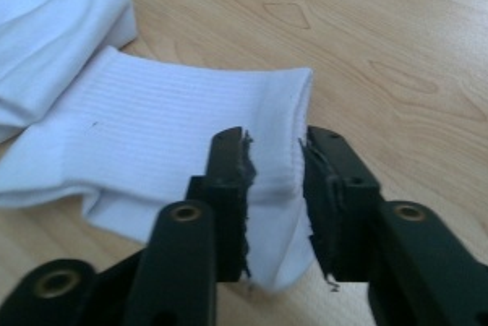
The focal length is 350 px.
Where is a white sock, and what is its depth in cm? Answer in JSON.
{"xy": [114, 148], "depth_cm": 15.6}
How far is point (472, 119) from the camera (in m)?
0.169
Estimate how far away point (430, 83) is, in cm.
17.8
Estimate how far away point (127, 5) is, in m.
0.179
